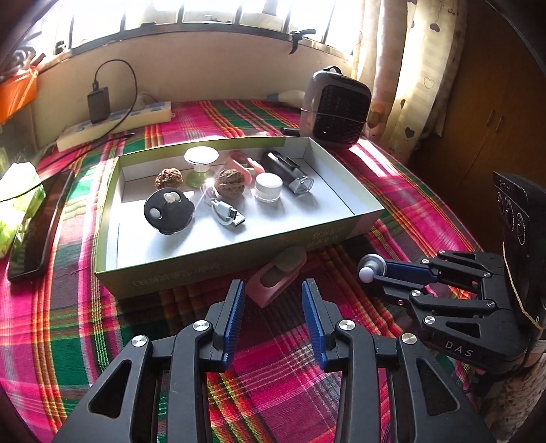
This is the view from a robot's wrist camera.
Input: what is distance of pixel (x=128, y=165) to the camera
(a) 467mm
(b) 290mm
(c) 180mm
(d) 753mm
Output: (c) 180mm
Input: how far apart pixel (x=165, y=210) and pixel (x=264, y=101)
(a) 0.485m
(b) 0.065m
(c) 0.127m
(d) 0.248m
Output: (a) 0.485m
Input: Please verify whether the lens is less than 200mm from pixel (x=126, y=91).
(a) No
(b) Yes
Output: (a) No
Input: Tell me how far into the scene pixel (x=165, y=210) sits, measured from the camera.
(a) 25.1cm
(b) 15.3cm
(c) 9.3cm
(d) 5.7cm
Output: (b) 15.3cm
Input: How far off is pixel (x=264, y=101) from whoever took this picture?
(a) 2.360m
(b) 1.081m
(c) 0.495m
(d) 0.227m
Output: (c) 0.495m
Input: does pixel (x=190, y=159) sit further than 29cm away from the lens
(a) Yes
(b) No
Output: (b) No
